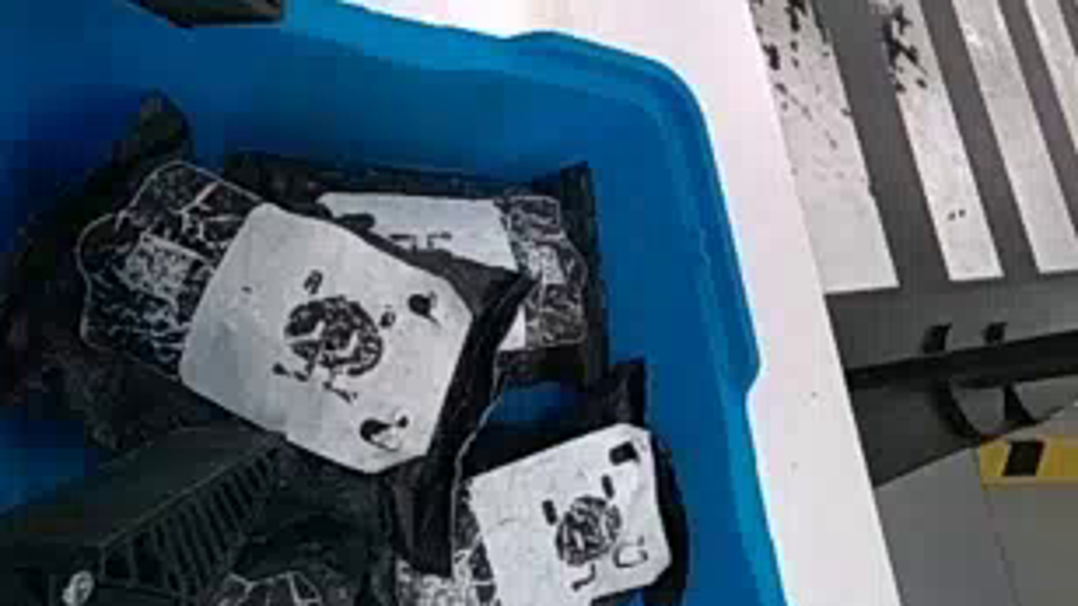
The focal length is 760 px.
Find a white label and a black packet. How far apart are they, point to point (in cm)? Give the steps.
White label: at (327, 327), depth ≈ 19.1 cm
Black packet: at (516, 225), depth ≈ 27.0 cm
Offset across the image ≈ 5.0 cm
Depth offset = 27.0 - 19.1 = 7.9 cm
Total distance = √(offset across the image² + depth offset²) = √(5.0² + 7.9²) = 9.3 cm
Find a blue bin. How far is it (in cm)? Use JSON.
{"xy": [337, 85], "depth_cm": 22.6}
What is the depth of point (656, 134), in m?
0.28
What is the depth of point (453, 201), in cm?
26.5
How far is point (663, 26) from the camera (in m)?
0.42
